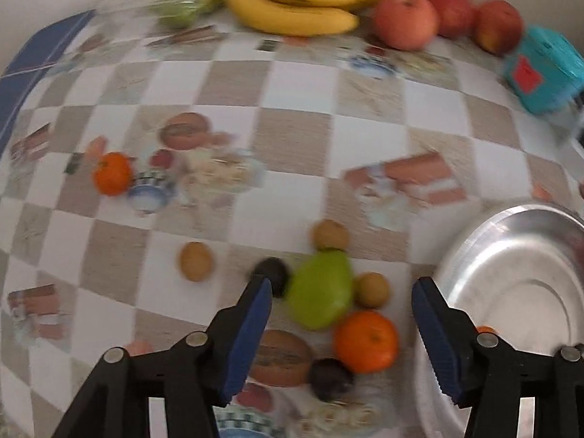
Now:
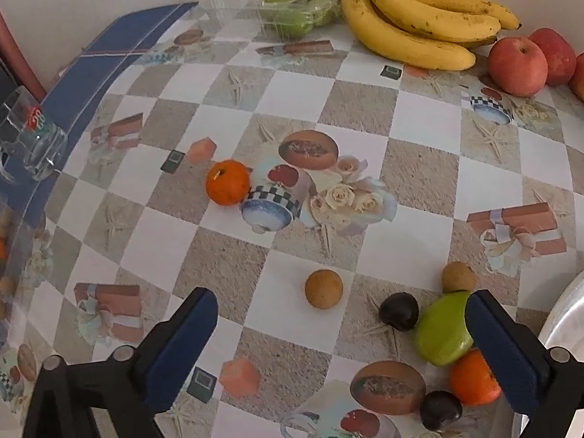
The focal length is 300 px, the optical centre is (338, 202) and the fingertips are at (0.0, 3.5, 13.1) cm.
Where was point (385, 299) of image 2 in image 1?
[256, 266]
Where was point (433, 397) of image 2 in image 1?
[321, 366]
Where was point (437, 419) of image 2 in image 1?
[328, 389]
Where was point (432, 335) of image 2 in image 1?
[301, 298]
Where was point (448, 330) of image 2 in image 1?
[317, 291]
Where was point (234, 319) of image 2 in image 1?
[127, 302]
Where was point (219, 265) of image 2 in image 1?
[111, 253]
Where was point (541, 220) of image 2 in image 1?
[431, 169]
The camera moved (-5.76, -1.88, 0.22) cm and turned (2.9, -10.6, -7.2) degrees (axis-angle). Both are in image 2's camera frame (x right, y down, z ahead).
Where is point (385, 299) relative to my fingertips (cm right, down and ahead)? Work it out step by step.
Same point in image 1: (256, 266)
Lens distortion: too large to triangulate
Estimated depth ≈ 19.1 cm
Right of the camera ≈ 3.1 cm
Down from the camera ≈ 6.5 cm
Offset = (right, down, depth) - fingertips = (3.1, 6.5, 19.1) - (0.0, 3.5, 13.1) = (3.1, 3.0, 6.0) cm
Is that point where the fingertips would close? no
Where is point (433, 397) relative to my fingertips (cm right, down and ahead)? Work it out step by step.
Same point in image 1: (321, 366)
Lens distortion: too large to triangulate
Estimated depth ≈ 15.9 cm
Right of the camera ≈ 6.3 cm
Down from the camera ≈ 12.8 cm
Offset = (right, down, depth) - fingertips = (6.3, 12.8, 15.9) - (0.0, 3.5, 13.1) = (6.3, 9.3, 2.8) cm
Is that point where the fingertips would close? no
